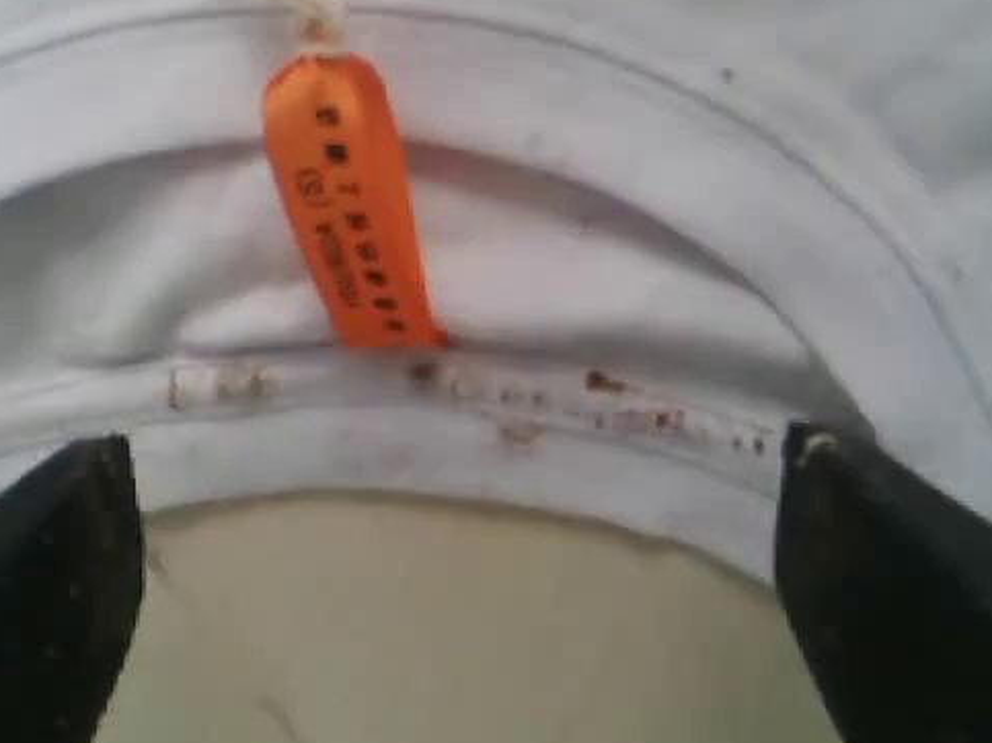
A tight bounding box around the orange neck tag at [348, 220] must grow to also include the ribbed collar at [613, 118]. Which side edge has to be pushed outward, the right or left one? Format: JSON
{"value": "right"}
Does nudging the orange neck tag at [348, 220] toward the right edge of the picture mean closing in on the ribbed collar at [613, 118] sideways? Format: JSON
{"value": "yes"}
